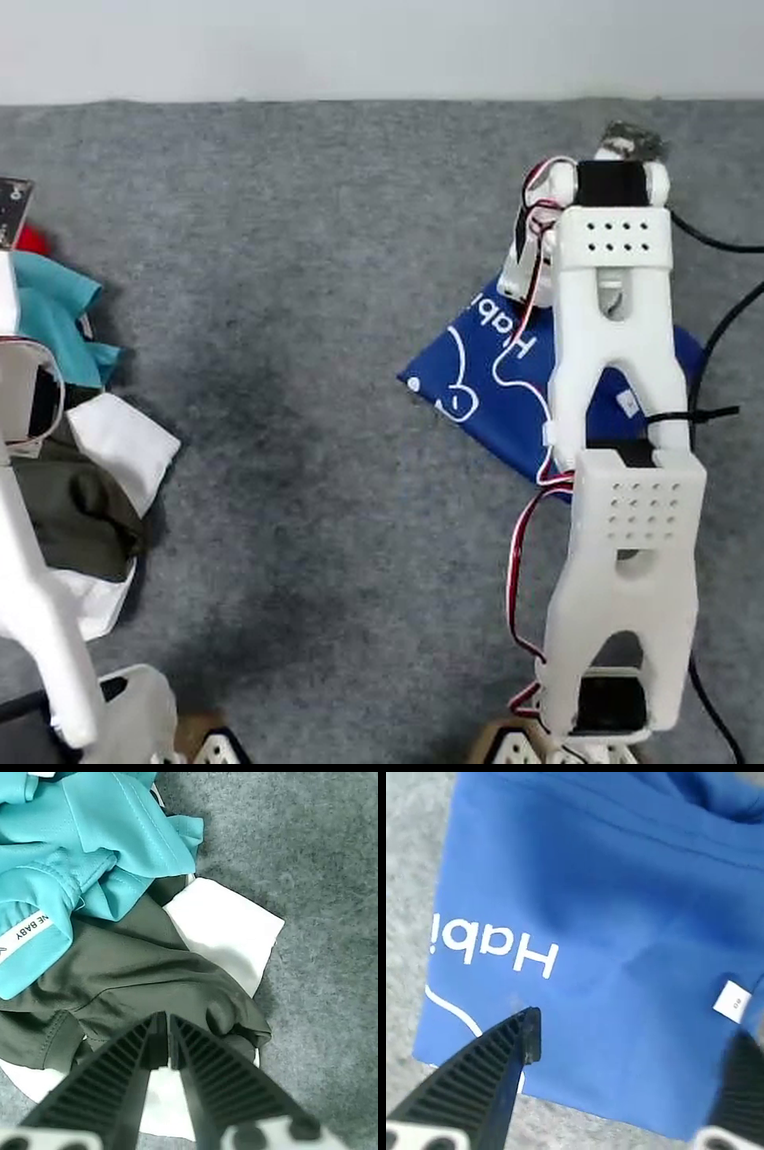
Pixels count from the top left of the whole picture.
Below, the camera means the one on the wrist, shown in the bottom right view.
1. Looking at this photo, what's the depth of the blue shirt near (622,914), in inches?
6.5 inches
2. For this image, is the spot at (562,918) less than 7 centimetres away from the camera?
No
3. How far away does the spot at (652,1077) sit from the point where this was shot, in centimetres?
19.7 centimetres
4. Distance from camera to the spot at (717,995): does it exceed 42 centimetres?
No
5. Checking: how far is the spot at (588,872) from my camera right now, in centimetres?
16.0 centimetres
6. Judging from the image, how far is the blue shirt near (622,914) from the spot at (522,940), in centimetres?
4.9 centimetres
